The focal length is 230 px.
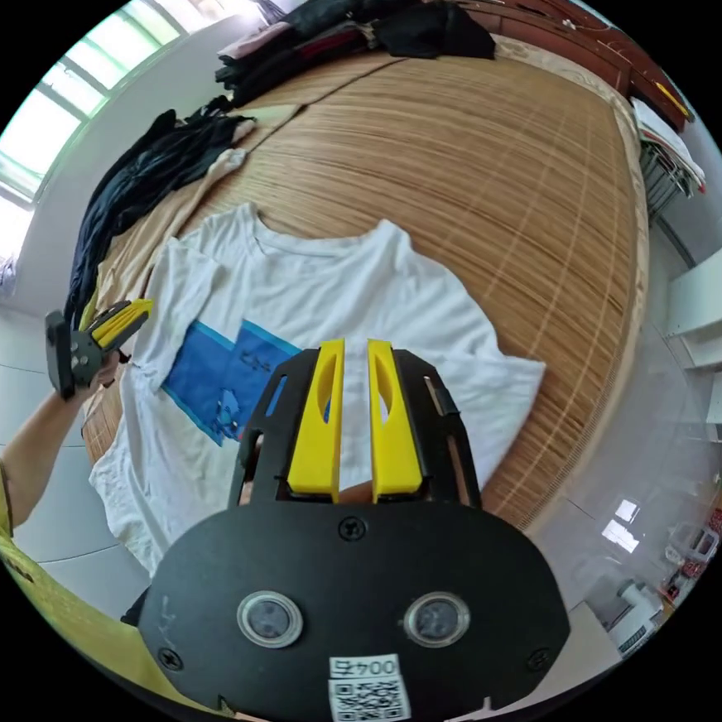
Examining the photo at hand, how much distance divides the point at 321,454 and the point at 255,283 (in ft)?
1.027

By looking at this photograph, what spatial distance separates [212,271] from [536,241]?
49.7 cm

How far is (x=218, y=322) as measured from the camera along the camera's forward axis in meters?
0.317

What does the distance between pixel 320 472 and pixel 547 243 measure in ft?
1.150

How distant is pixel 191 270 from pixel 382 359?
0.447m

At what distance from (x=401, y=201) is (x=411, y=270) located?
0.119m

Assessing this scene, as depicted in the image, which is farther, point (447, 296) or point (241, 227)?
point (241, 227)

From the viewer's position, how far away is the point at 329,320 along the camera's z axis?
10.70 inches

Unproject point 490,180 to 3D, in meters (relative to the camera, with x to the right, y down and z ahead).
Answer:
(0.193, -0.264, 0.245)

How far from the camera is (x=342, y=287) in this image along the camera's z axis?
0.896ft

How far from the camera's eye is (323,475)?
0.204 feet

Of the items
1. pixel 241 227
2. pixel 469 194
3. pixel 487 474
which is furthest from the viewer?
pixel 241 227

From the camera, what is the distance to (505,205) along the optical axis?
0.236m

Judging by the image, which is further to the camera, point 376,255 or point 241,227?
point 241,227

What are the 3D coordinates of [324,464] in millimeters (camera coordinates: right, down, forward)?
(-11, 31, 65)

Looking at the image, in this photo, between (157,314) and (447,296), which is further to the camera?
(157,314)

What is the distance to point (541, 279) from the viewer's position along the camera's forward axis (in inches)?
8.51

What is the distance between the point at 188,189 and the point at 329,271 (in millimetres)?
482

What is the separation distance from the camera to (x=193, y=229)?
375mm

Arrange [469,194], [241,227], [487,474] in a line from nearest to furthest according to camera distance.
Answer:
[487,474], [469,194], [241,227]

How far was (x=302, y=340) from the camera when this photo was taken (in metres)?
0.278

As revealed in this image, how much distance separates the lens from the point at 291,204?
0.317 meters

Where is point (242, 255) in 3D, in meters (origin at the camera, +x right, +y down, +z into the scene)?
(-0.193, -0.170, 0.322)
